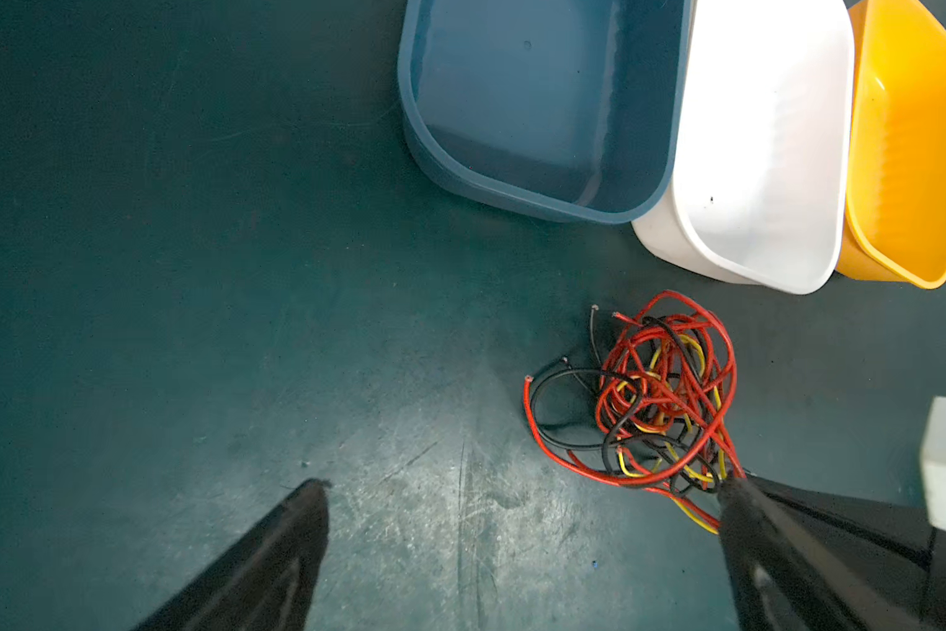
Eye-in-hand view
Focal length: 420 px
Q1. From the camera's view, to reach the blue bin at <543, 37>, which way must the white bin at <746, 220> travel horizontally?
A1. left

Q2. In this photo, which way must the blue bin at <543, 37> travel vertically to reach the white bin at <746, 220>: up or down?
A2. down

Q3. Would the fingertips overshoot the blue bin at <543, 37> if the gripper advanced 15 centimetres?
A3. No

